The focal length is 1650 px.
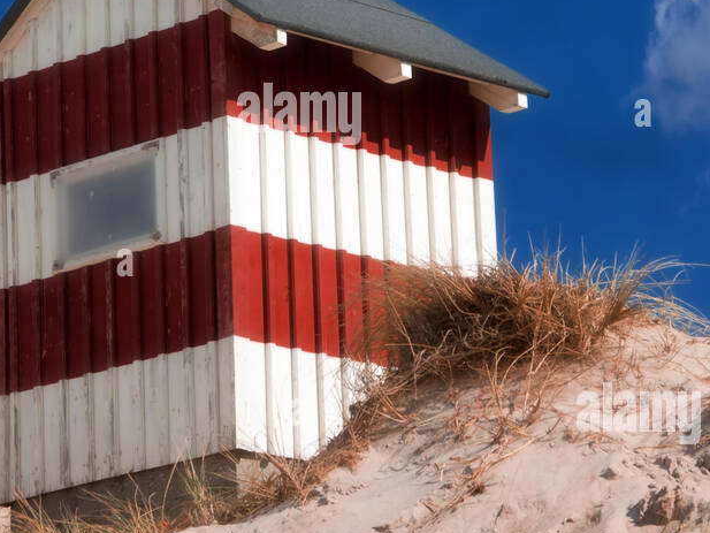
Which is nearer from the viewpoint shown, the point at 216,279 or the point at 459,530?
the point at 459,530

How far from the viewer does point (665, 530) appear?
330 inches

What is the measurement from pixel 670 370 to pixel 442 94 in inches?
157

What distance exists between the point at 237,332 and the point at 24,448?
7.45 ft

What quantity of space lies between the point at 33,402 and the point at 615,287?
4678 mm

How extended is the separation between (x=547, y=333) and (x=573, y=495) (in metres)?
1.44

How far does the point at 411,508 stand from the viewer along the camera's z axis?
928 cm

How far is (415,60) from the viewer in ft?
41.1

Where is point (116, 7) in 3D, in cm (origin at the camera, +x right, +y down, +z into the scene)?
(-183, -199, 1256)

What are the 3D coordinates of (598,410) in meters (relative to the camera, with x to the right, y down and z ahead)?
(1.42, 0.83, 9.73)

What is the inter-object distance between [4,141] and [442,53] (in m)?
3.57

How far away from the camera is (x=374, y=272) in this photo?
12.4 m

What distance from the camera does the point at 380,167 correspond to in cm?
1265

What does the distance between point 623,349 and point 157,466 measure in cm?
343

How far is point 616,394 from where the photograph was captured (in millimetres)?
9854

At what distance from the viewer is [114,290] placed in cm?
1206

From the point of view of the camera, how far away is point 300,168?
12019mm

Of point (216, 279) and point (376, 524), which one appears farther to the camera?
point (216, 279)

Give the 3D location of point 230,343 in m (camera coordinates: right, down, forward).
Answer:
(-0.84, 0.52, 11.22)

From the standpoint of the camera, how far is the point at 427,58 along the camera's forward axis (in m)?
12.7

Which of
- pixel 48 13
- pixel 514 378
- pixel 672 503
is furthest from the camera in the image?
pixel 48 13

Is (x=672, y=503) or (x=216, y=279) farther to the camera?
(x=216, y=279)

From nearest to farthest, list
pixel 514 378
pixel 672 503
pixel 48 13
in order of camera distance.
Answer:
pixel 672 503 < pixel 514 378 < pixel 48 13
